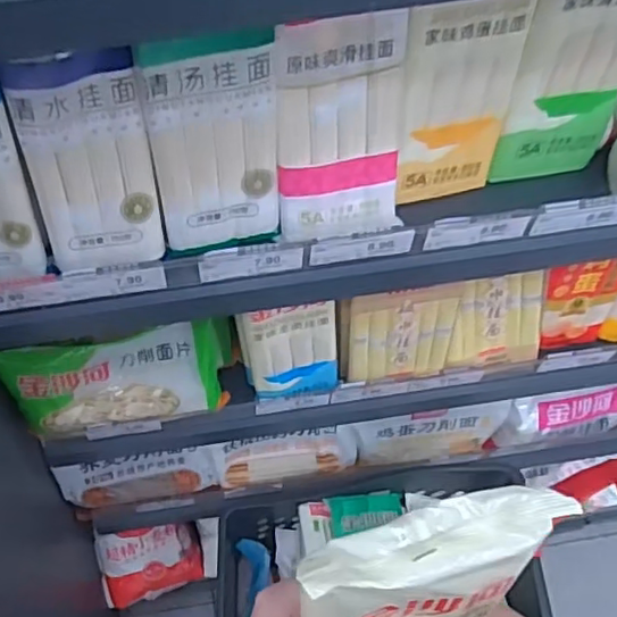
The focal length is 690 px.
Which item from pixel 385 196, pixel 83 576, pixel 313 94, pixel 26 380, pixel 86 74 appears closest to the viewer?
pixel 86 74

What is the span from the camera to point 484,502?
305 millimetres

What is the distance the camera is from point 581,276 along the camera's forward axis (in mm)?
947

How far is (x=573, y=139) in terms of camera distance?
0.77 meters

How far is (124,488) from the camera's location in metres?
1.11

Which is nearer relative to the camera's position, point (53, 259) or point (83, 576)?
point (53, 259)

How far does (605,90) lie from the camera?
73.4cm

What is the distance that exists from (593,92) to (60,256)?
53.6cm

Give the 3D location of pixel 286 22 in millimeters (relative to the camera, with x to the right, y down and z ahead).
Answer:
(-20, -220, 586)

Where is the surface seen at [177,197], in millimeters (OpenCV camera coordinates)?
(-125, -101, 664)

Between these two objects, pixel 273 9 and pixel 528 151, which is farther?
pixel 528 151

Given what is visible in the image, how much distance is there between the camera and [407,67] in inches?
25.57

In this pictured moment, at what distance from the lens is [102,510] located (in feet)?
3.74

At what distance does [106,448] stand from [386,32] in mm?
733

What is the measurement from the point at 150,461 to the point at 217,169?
1.969ft

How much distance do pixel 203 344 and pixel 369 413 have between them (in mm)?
346

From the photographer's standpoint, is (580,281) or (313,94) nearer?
(313,94)

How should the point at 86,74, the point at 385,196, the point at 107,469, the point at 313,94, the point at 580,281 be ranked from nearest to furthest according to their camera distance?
1. the point at 86,74
2. the point at 313,94
3. the point at 385,196
4. the point at 580,281
5. the point at 107,469

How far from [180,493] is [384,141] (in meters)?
0.70

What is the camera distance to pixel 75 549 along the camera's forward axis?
1150 mm

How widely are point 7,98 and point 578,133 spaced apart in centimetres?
55.2

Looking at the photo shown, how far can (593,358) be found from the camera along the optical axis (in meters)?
1.00

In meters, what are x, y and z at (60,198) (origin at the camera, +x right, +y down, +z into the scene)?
(-0.226, -0.098, 0.629)
